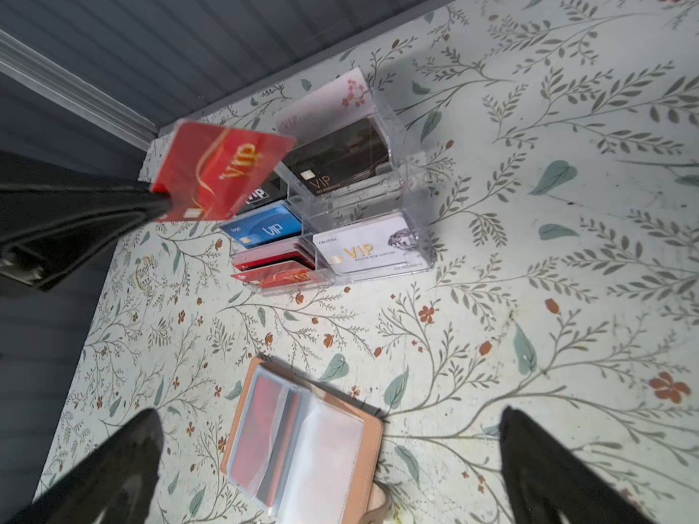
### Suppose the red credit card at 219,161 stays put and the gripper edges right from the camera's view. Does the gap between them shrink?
no

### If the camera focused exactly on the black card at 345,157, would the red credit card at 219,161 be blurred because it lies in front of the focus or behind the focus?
in front of the focus

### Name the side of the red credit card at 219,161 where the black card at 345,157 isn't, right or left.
left

